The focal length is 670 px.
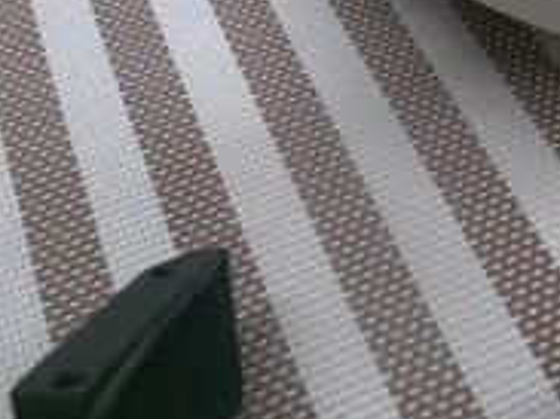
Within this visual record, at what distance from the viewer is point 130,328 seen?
73mm

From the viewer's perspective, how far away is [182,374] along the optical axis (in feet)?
0.252

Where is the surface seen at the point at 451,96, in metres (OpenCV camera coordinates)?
(0.033, -0.022, 0.126)

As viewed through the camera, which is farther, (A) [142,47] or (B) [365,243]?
(A) [142,47]

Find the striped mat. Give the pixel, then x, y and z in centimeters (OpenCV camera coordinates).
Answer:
(451,276), at (2.8, 1.1, 10.7)

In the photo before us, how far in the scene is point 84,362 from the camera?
0.219 ft

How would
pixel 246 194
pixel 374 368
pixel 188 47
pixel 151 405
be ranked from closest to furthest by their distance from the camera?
1. pixel 151 405
2. pixel 374 368
3. pixel 246 194
4. pixel 188 47

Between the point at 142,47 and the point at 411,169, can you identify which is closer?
the point at 411,169

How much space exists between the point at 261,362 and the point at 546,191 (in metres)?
0.057

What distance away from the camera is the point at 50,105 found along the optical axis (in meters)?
0.142

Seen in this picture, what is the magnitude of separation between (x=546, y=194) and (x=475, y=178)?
13mm

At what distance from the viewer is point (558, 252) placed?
105mm

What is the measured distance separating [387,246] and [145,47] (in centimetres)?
6.8

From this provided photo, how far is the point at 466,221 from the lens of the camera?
0.367 ft

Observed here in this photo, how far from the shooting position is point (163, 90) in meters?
0.139

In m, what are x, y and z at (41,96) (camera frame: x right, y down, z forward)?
(-0.045, -0.022, 0.143)

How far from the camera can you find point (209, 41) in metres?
0.144
